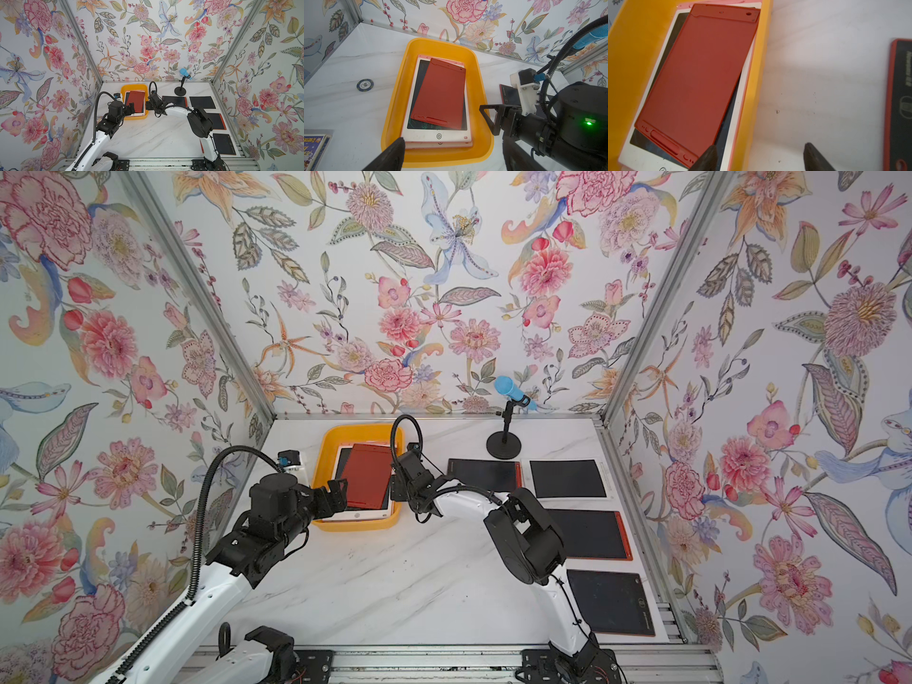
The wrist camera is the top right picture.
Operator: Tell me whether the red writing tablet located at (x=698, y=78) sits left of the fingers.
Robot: Yes
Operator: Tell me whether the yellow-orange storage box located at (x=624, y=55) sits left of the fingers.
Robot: Yes
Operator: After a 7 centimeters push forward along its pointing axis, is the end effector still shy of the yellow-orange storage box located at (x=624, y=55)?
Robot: Yes
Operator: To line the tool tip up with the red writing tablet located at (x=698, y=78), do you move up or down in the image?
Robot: Up
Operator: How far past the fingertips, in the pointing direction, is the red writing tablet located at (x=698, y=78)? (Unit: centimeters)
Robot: 9.9 centimeters
